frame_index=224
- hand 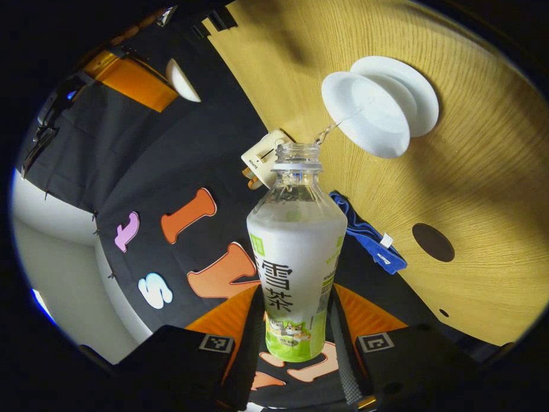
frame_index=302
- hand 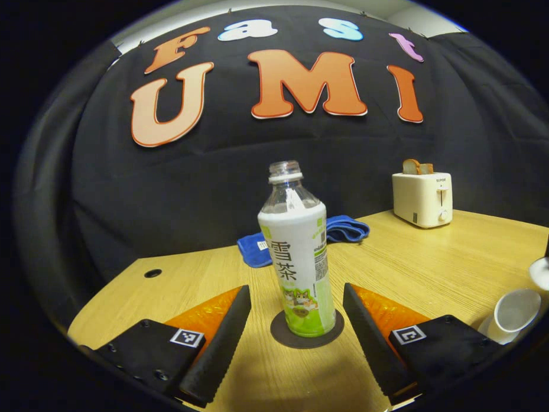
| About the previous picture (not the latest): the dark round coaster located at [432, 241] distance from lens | 8.1 in. |
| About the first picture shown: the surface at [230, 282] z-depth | 24.1 in. |
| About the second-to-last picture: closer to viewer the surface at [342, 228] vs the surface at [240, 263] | The surface at [342, 228]. |
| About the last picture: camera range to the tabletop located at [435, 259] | 9.7 in. |
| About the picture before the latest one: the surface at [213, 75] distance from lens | 24.2 in. |
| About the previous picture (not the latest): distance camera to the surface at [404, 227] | 11.0 in. |
